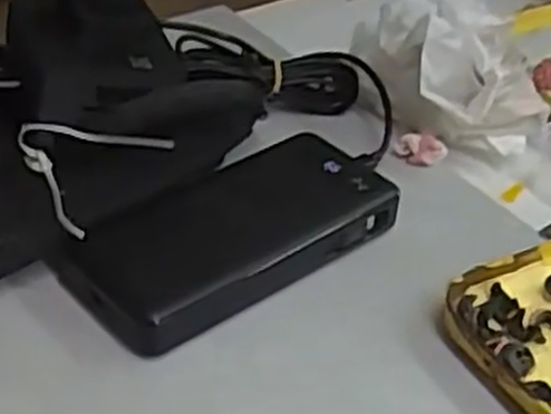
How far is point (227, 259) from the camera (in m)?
0.405
